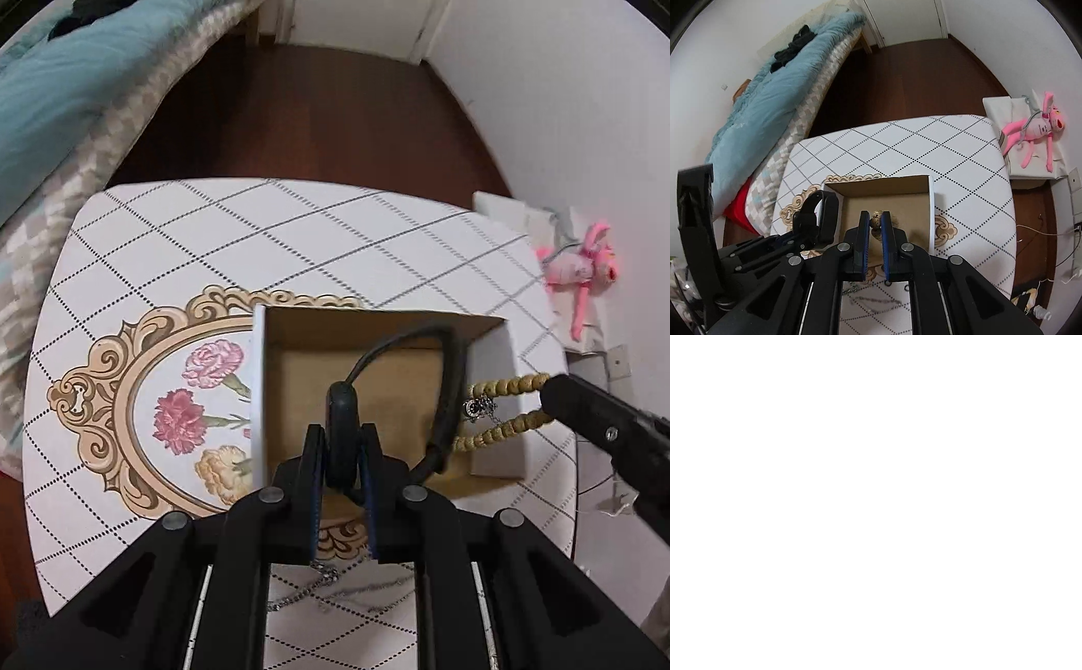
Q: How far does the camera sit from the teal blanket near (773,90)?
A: Approx. 44.7 cm.
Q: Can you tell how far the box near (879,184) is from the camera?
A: Approx. 24.7 cm.
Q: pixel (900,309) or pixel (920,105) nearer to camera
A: Pixel (900,309).
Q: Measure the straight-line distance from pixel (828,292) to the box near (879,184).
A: Approx. 20.2 cm.
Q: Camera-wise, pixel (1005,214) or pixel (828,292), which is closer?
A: Pixel (828,292).
